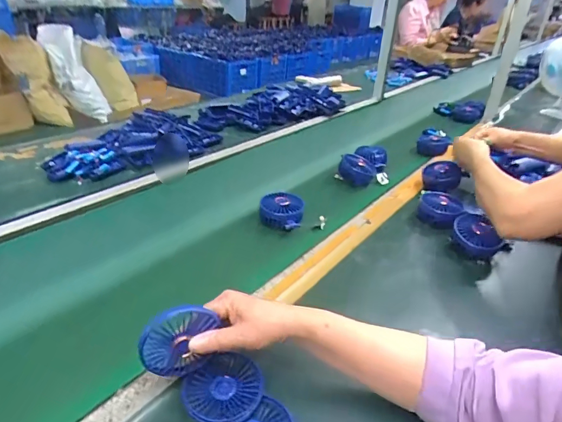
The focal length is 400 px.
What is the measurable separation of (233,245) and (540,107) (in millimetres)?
1606

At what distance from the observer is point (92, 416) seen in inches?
16.55

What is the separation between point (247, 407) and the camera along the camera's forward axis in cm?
43.4

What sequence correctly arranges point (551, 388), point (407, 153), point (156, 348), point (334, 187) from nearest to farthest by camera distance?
point (551, 388)
point (156, 348)
point (334, 187)
point (407, 153)

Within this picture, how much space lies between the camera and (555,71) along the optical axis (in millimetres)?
1385

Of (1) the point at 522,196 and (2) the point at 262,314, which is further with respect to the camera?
(1) the point at 522,196

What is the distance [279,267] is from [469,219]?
0.366 meters

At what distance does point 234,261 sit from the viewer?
736mm

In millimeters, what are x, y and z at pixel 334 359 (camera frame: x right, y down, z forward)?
(59, 164, 441)

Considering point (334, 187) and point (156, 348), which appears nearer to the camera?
point (156, 348)

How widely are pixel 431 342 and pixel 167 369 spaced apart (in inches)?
11.41

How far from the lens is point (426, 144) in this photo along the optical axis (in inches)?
43.50

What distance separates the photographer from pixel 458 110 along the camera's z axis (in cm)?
147.7

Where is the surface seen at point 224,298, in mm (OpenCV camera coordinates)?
(-62, 96, 437)

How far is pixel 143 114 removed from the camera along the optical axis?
1136mm

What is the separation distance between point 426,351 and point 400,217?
0.416 m

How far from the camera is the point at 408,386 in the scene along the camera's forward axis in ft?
1.401

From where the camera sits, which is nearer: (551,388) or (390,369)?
(551,388)

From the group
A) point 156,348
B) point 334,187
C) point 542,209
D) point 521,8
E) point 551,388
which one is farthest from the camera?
point 521,8

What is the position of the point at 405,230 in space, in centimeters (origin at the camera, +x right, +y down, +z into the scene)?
(23.9, 3.8, 76.7)

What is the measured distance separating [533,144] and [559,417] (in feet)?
2.812

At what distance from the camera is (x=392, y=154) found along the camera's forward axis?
3.372 feet

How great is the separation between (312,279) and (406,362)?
240mm
